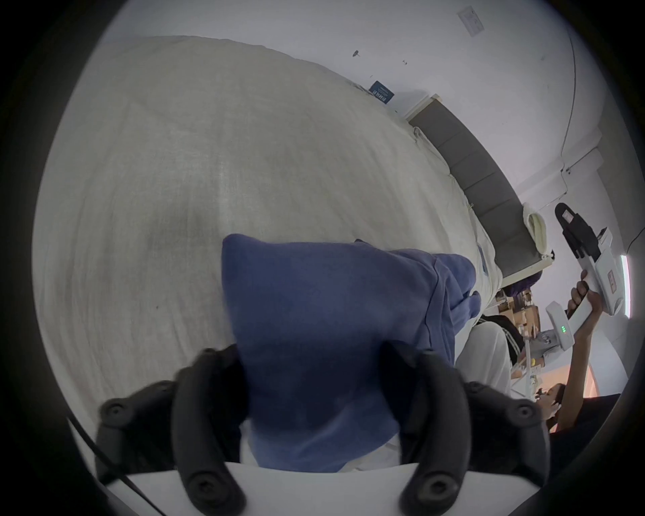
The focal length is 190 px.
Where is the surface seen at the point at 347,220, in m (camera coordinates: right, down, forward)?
(0.026, -0.041, 0.199)

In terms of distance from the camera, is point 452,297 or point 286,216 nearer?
point 286,216

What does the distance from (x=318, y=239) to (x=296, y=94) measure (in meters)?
0.31

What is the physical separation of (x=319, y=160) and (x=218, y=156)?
121 mm

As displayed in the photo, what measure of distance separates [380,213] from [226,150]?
0.20 meters

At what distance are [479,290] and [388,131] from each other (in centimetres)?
58.7

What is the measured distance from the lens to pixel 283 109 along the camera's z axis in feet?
0.72

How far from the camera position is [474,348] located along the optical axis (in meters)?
0.33

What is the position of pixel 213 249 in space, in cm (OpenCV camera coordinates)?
(-7.1, -0.6, 11.0)

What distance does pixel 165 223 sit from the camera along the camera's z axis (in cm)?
9.5

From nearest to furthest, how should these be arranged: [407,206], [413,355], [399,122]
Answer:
[413,355] → [407,206] → [399,122]

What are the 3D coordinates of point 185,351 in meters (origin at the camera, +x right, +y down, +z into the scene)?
(-0.076, 0.051, 0.079)

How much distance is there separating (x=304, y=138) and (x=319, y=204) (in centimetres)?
10.9

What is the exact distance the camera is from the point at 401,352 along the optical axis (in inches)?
3.58

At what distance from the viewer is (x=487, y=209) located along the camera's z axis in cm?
67.9

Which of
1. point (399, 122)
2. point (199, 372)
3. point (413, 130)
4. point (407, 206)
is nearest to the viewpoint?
point (199, 372)

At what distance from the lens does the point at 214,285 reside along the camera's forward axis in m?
0.10

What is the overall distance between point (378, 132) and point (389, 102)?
2.862 feet

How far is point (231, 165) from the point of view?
0.459 ft

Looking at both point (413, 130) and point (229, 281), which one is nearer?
point (229, 281)

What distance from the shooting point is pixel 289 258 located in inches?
4.09

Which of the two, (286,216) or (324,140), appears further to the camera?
(324,140)

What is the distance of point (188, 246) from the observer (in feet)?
0.33
